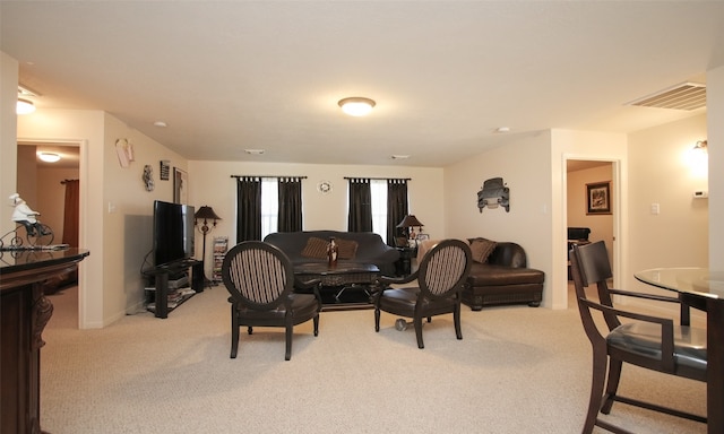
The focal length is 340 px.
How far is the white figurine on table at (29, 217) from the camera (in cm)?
177.4
